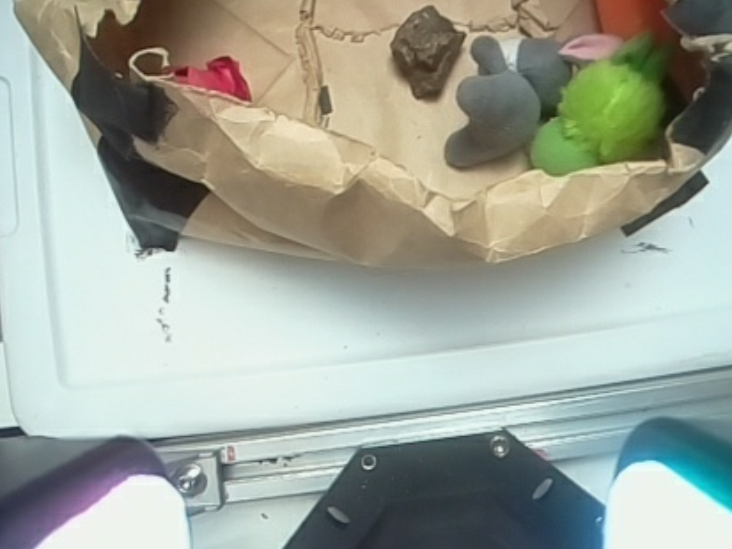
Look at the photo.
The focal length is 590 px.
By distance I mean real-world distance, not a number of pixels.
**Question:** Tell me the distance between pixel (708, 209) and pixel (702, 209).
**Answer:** About 0.1 inches.

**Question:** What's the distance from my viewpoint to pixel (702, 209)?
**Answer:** I'd estimate 11.0 inches.

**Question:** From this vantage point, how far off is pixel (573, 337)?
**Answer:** 11.0 inches from the camera.

